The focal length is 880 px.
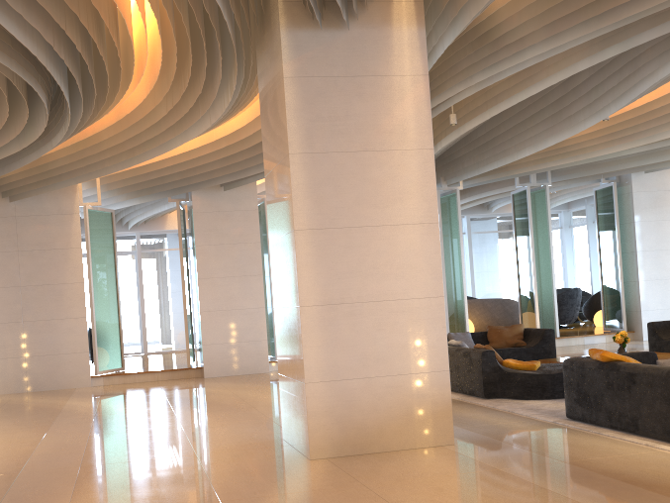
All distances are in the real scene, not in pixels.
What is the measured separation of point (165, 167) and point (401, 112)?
9.11m

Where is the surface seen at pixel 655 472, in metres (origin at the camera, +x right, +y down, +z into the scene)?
(2.11, 1.46, 5.79)

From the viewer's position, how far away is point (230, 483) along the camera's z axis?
20.7 feet

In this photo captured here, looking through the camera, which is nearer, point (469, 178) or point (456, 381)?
point (456, 381)

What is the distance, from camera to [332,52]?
7.34 metres

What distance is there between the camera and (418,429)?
7.29 metres

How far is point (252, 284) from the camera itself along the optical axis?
16695 millimetres

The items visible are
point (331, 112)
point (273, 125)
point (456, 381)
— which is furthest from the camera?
point (456, 381)

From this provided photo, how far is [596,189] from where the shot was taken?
64.9ft

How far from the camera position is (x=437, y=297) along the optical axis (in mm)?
7413

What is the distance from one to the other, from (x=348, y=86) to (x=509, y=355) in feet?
25.7

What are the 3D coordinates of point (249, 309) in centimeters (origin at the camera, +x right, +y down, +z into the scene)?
(-162, 110, 1665)

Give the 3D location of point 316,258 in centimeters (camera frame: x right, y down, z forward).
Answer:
(-16, 6, 719)

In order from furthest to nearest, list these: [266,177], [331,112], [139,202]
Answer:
[139,202]
[266,177]
[331,112]

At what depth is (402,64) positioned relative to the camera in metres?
7.48

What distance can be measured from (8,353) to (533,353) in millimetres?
9331

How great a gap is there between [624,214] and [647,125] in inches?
200

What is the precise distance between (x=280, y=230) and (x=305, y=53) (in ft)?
4.99

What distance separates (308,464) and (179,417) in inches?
159

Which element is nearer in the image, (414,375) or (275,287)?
(414,375)

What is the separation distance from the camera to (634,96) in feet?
36.0

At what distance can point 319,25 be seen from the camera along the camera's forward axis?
24.1 feet
